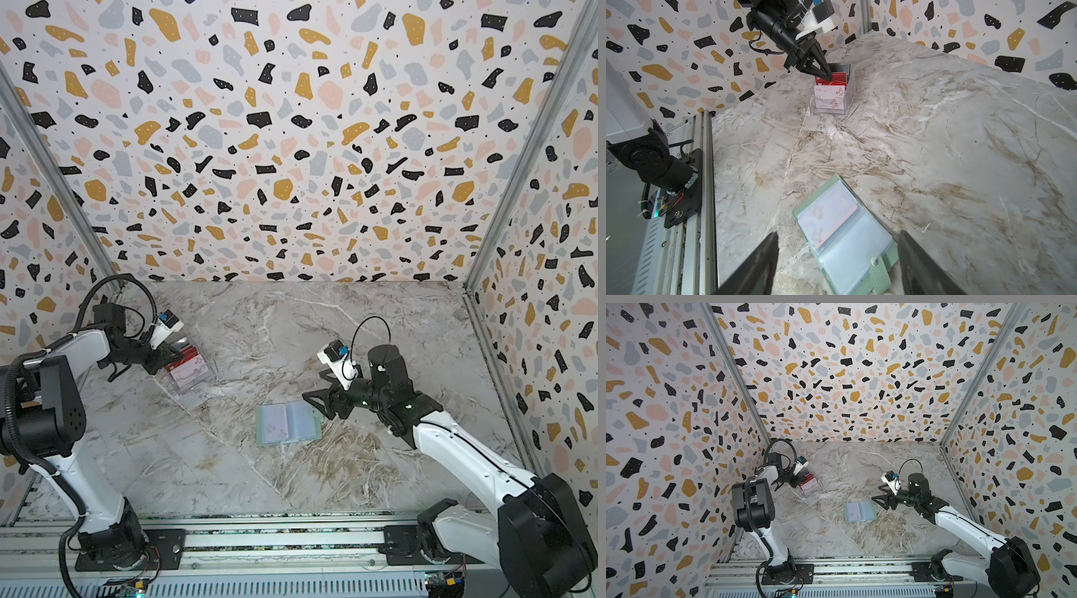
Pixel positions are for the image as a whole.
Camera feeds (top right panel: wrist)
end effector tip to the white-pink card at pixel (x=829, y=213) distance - 19 centimeters
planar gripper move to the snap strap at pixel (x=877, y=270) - Right: 5 centimeters; down: 14 centimeters
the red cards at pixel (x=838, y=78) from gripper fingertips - 39 centimeters
